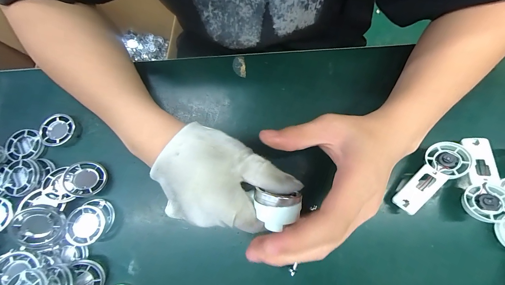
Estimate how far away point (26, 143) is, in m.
0.248
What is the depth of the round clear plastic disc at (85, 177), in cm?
23.8
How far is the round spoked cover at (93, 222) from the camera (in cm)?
22.9
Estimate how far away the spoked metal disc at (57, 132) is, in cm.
25.8
